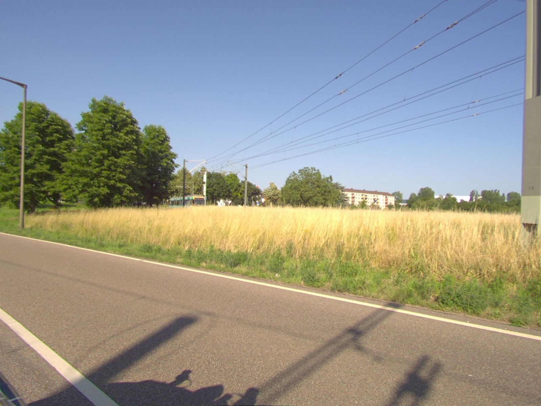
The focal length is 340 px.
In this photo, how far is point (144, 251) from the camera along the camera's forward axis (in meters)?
10.4

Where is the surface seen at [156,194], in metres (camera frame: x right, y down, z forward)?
(-12.30, -0.87, 35.69)

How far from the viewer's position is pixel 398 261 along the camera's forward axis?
22.7ft

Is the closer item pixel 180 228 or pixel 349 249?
pixel 349 249

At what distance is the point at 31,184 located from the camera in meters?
30.3

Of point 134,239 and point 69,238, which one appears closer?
point 134,239

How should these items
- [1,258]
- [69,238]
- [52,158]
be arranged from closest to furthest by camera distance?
[1,258] < [69,238] < [52,158]

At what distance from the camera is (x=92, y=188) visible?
92.0 ft

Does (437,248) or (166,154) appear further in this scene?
(166,154)

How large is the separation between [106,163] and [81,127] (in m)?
4.68

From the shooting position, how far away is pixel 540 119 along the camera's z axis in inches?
274

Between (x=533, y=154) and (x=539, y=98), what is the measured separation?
1085 mm

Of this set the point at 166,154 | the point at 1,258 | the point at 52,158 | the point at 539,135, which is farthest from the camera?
the point at 166,154

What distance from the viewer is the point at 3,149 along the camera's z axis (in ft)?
96.8

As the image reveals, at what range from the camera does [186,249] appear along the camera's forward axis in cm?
1092

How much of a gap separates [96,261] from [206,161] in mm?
36098

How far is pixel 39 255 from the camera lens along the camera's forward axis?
10054 millimetres

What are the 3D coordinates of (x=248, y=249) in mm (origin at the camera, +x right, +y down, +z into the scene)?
(-622, 1257, 9442)

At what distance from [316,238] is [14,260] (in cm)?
839

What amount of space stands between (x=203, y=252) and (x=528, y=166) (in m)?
7.68

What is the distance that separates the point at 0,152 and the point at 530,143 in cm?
3717

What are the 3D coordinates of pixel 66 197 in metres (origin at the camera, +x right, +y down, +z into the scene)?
(-17.67, -0.49, 28.45)

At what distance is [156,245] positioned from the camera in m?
12.1
